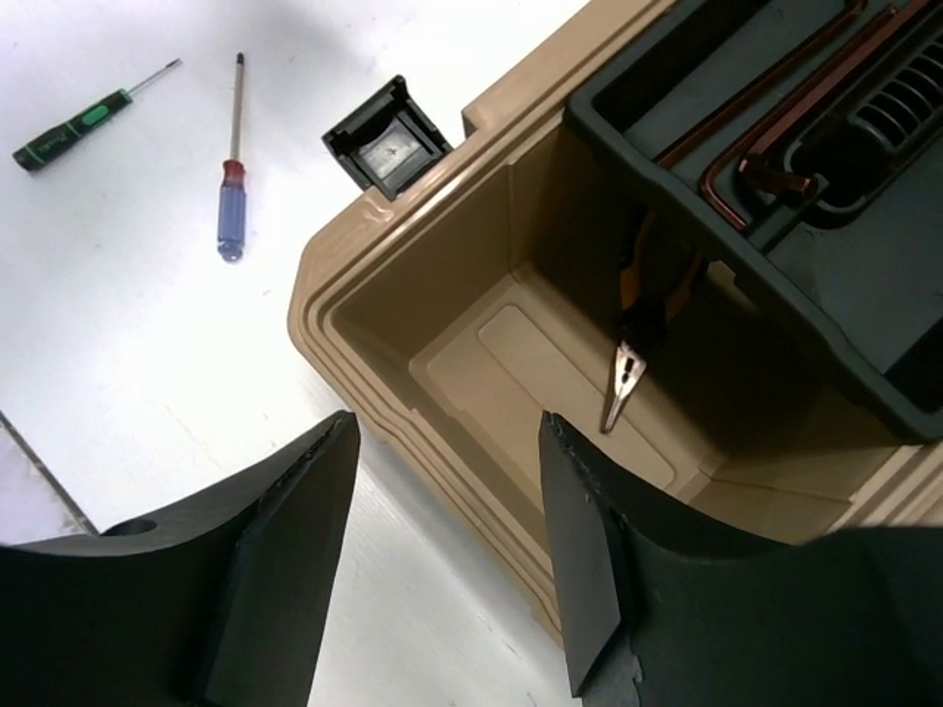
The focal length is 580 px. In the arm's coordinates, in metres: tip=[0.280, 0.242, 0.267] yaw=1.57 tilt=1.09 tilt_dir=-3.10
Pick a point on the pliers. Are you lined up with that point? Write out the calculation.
Pliers: pixel (646, 315)
Going straight down, the gripper lands at: (487, 457)
Gap right in the picture ≈ 0.107 m
Gap up in the picture ≈ 0.097 m
Picture right, in the arm's axes = (cos(yaw), sin(yaw)) = (cos(1.57), sin(1.57)) = (0.001, 1.000)
Picture up, in the arm's axes = (-sin(yaw), cos(yaw)) = (-1.000, 0.001)
Move = gap right × picture right + gap up × picture up = 0.107 × (0.001, 1.000) + 0.097 × (-1.000, 0.001) = (-0.097, 0.107) m
Target = tip + move = (0.280, 0.242) + (-0.097, 0.107) = (0.183, 0.349) m
Length of the move = √((-0.097)² + 0.107²) = 0.144 m
Lined up (within 0.02 m)? 0.144 ≥ 0.02, so no
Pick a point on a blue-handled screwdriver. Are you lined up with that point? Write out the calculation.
Blue-handled screwdriver: pixel (230, 234)
Going straight down, the gripper lands at: (487, 457)
Gap right in the picture ≈ -0.191 m
Gap up in the picture ≈ 0.160 m
Picture right, in the arm's axes = (cos(yaw), sin(yaw)) = (cos(1.57), sin(1.57)) = (0.001, 1.000)
Picture up, in the arm's axes = (-sin(yaw), cos(yaw)) = (-1.000, 0.001)
Move = gap right × picture right + gap up × picture up = -0.191 × (0.001, 1.000) + 0.160 × (-1.000, 0.001) = (-0.160, -0.191) m
Target = tip + move = (0.280, 0.242) + (-0.160, -0.191) = (0.120, 0.051) m
Length of the move = √((-0.160)² + (-0.191)²) = 0.249 m
Lined up (within 0.02 m)? 0.249 ≥ 0.02, so no
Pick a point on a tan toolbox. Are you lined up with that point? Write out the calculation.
Tan toolbox: pixel (457, 305)
Going straight down, the gripper lands at: (487, 457)
Gap right in the picture ≈ -0.020 m
Gap up in the picture ≈ 0.098 m
Picture right, in the arm's axes = (cos(yaw), sin(yaw)) = (cos(1.57), sin(1.57)) = (0.001, 1.000)
Picture up, in the arm's axes = (-sin(yaw), cos(yaw)) = (-1.000, 0.001)
Move = gap right × picture right + gap up × picture up = -0.020 × (0.001, 1.000) + 0.098 × (-1.000, 0.001) = (-0.098, -0.020) m
Target = tip + move = (0.280, 0.242) + (-0.098, -0.020) = (0.182, 0.222) m
Length of the move = √((-0.098)² + (-0.020)²) = 0.100 m
Lined up (within 0.02 m)? 0.100 ≥ 0.02, so no
